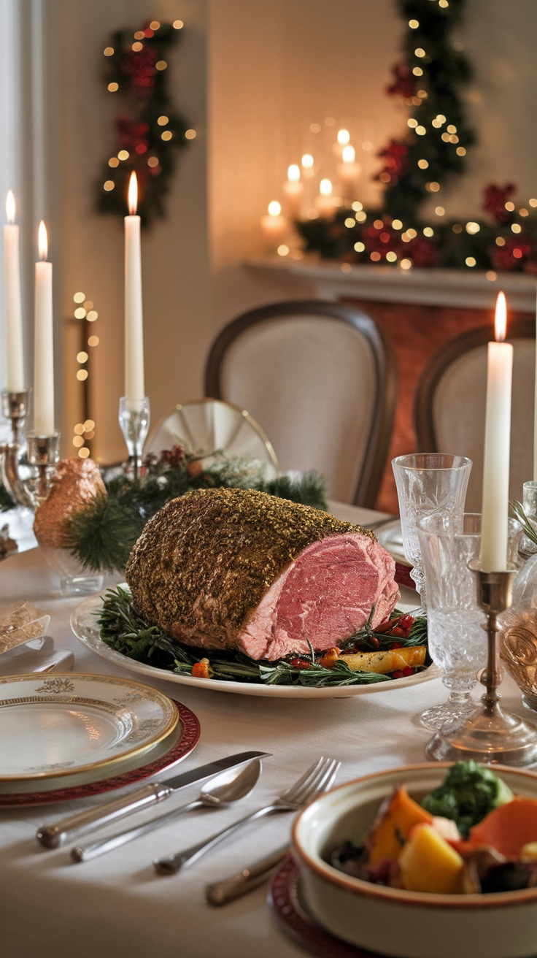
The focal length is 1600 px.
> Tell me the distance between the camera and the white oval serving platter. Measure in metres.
Roughly 1.65 m.
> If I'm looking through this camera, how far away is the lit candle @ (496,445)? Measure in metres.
About 1.41 m from the camera.
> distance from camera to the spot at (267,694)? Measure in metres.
Looks like 1.57 m.
